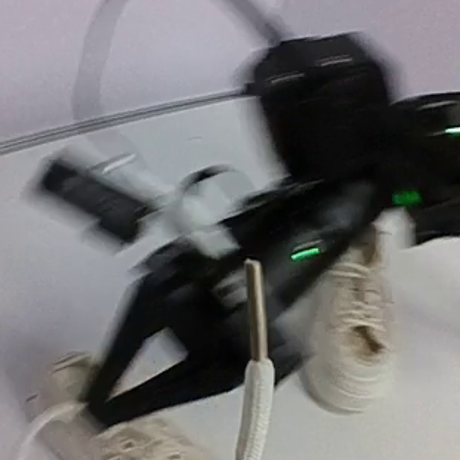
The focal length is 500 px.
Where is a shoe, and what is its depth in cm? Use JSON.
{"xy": [348, 369], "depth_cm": 47.6}
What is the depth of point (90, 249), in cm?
56.6
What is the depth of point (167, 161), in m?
0.738
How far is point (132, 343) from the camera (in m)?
0.233
